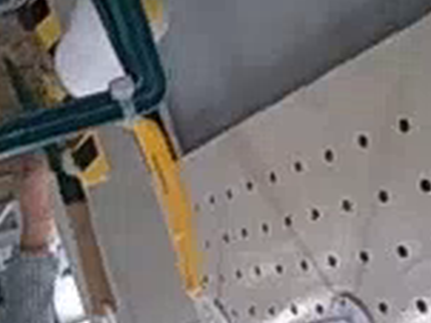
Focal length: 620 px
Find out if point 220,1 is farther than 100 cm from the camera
no
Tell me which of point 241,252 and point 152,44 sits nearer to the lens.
point 152,44
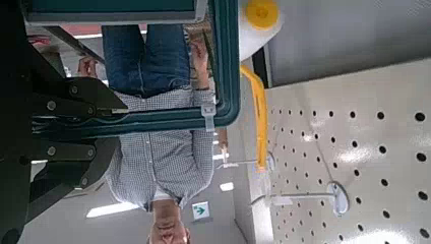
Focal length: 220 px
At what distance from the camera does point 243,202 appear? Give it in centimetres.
~265.5 cm
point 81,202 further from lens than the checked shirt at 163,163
yes
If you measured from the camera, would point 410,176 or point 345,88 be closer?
point 410,176
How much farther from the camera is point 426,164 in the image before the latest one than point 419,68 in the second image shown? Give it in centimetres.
12.6 cm
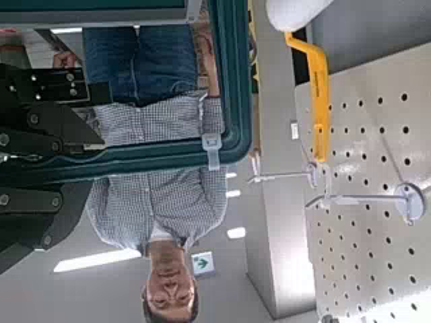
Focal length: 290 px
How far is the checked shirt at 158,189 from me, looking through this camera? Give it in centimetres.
~94.2 cm
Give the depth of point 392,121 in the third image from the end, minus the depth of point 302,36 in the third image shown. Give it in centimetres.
-16.3 cm
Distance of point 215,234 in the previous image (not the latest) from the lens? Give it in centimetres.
~303.5 cm
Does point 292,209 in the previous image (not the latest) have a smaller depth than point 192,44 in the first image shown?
yes
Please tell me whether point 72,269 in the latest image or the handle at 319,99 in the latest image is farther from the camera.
point 72,269 in the latest image
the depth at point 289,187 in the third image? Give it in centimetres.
~232.0 cm
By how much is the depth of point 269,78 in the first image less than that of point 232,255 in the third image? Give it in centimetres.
301.2 cm
